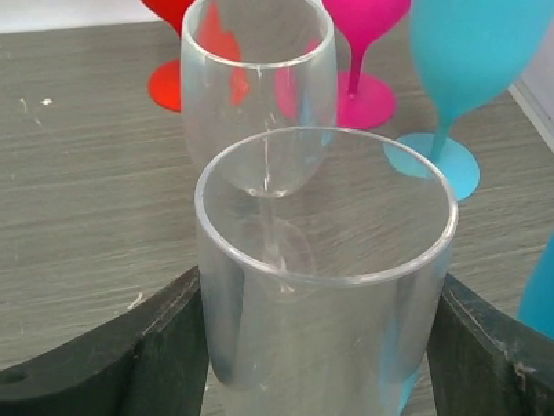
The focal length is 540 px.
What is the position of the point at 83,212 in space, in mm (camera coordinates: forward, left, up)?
(379, 130, -3)

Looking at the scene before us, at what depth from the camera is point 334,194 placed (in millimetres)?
143

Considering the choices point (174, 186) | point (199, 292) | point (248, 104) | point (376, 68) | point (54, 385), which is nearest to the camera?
point (54, 385)

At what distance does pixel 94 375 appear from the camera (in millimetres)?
77

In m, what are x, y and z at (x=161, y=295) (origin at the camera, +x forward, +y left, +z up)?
(0.122, 0.025, -0.019)

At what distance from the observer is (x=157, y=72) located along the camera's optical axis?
476mm

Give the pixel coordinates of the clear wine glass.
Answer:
(327,223)

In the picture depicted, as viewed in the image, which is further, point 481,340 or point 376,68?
point 376,68

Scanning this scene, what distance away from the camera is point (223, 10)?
0.737ft

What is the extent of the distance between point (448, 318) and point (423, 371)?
0.20 m

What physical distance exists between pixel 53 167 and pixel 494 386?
381 mm

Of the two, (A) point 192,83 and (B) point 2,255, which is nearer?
(A) point 192,83

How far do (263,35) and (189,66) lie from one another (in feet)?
0.14

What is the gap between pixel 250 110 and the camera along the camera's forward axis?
0.20 meters

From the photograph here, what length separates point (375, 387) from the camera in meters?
0.11

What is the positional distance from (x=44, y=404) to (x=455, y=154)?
1.281 ft

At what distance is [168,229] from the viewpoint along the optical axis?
0.37m

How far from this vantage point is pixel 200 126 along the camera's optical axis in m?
0.22
